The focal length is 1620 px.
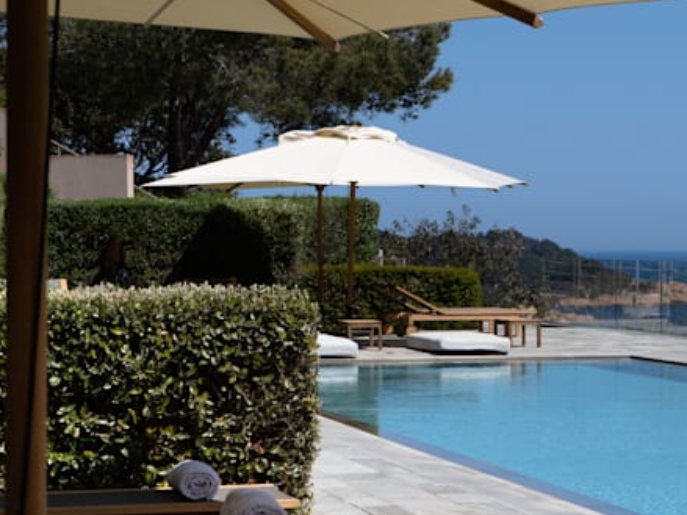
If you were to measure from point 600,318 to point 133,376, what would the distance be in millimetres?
22567

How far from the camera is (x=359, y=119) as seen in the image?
38.4 m

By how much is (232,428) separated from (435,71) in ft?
102

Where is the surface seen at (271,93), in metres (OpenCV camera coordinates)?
(-1.60, -3.70, 36.94)

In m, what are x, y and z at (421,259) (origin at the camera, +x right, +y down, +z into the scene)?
(1.41, 0.03, 29.05)

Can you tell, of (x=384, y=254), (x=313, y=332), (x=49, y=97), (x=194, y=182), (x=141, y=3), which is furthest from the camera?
(x=384, y=254)

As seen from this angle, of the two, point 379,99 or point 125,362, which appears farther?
point 379,99

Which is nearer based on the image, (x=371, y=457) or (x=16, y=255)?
(x=16, y=255)

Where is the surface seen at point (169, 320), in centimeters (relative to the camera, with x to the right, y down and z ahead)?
(-82, 30, 777)

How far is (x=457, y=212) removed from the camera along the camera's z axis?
28750 mm

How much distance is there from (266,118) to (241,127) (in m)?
1.76

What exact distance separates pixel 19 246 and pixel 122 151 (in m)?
36.9

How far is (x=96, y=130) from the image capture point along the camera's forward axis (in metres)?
37.9

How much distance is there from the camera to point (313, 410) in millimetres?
8213

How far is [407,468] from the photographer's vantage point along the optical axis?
11.3 metres

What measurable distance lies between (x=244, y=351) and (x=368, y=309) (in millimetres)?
16911

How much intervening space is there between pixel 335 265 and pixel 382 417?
33.4ft

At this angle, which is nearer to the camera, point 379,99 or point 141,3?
point 141,3

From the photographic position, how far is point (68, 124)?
37.5m

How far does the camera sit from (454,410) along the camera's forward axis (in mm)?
16383

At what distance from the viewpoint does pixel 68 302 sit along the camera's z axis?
301 inches

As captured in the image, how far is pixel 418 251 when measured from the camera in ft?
95.4

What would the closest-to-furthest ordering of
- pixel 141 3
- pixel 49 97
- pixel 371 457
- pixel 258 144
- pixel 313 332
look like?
pixel 49 97 < pixel 141 3 < pixel 313 332 < pixel 371 457 < pixel 258 144
